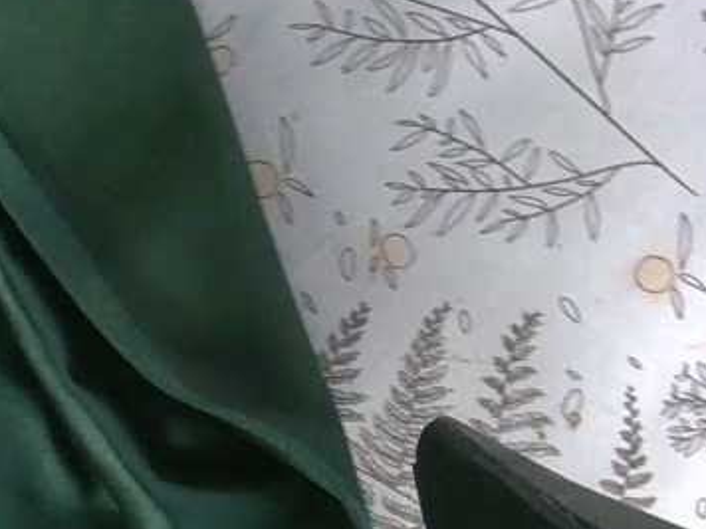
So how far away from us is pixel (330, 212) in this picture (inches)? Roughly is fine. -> It's about 8 in away.
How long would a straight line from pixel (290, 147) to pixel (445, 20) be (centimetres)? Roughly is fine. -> Close to 4 cm.
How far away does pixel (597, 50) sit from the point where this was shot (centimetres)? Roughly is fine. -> 20 cm, roughly.
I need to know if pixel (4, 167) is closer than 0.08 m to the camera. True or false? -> false
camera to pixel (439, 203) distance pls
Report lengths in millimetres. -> 195 mm or so.
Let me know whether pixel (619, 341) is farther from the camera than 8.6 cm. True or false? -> true
